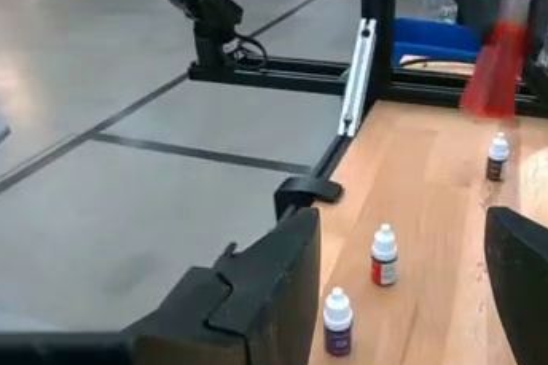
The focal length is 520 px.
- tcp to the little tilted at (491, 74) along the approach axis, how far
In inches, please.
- Around 3.5 inches to go.
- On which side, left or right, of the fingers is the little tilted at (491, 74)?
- Right, I think.
